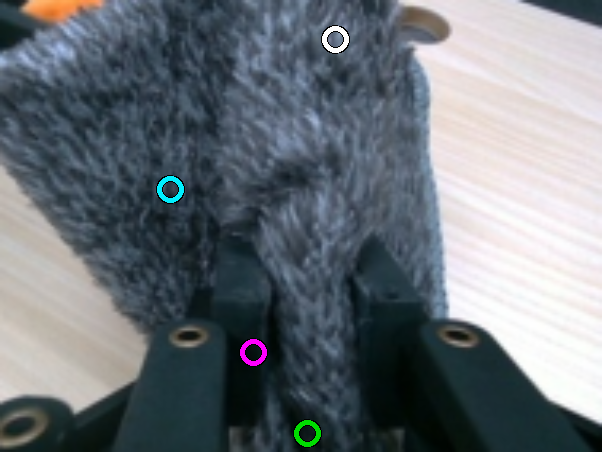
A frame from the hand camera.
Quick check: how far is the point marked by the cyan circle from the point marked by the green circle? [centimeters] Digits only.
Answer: 5.0
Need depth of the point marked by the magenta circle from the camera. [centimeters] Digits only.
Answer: 7.3
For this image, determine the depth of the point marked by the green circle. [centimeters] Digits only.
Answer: 7.7
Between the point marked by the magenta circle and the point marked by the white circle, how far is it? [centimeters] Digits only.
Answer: 5.6
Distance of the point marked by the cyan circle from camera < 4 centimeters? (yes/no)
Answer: No
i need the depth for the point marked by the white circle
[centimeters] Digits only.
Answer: 8.4
